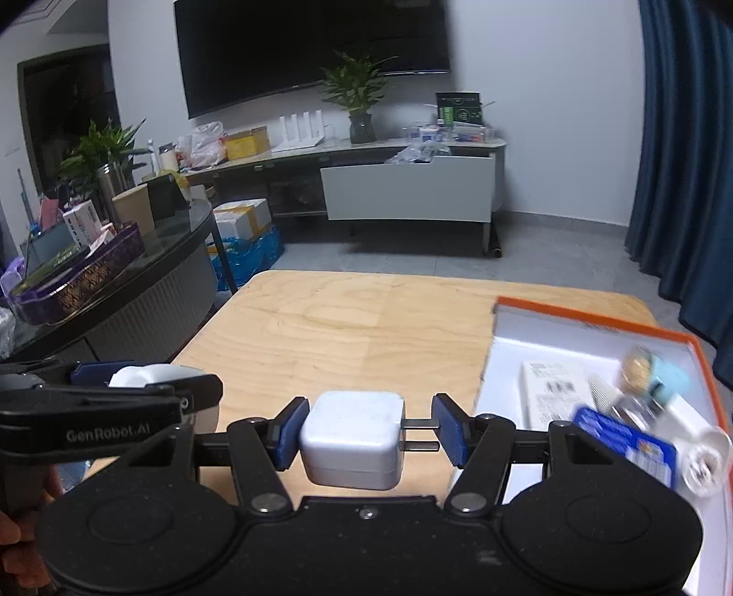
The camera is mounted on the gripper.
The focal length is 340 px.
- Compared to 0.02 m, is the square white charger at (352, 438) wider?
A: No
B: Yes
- B
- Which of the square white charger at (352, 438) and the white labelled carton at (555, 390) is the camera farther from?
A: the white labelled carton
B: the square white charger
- A
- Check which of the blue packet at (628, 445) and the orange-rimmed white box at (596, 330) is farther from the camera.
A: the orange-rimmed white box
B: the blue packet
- A
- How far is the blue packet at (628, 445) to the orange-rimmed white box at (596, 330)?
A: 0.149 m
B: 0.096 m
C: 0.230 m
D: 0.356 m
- A
